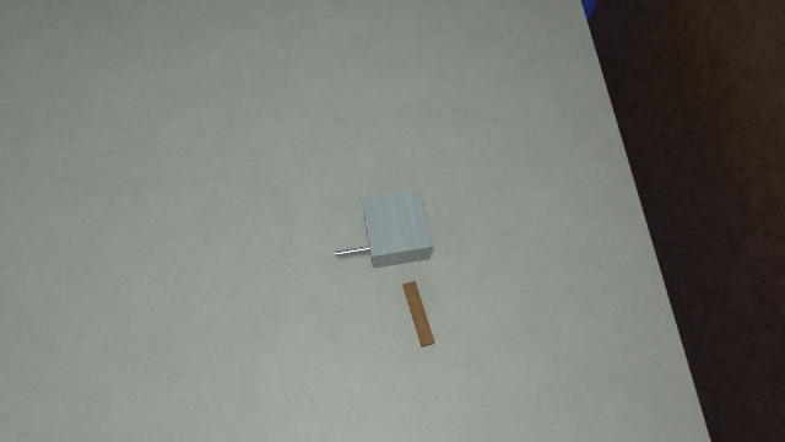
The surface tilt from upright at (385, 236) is 90 deg.
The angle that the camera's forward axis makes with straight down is 25 deg.
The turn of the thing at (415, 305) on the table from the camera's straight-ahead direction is 16 deg.
